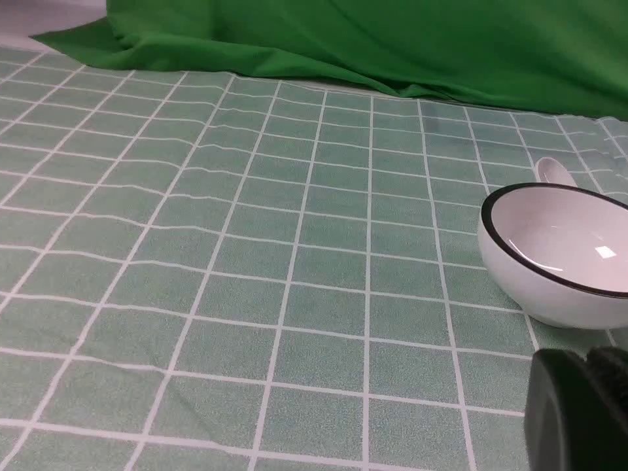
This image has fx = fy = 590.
Q: Say the depth of the spot at pixel (189, 400). Give it in metres. Digits only.
A: 0.275
Q: From the camera, how far is the spot at pixel (349, 188)? Give it in metres. Digits only.
A: 0.450
Q: Calculate the distance from the spot at pixel (189, 400) to the spot at pixel (366, 415). Give it in metres. Digits only.
A: 0.082
Q: Quick one: depth of the spot at pixel (467, 332)? Give it in metres. Digits only.
A: 0.328
Q: does the spot at pixel (366, 415) exceed 0.37m in distance from the camera
A: no
Q: In this picture, how far from the camera is the spot at pixel (61, 61)? Give it in metres. Digits only.
A: 0.600
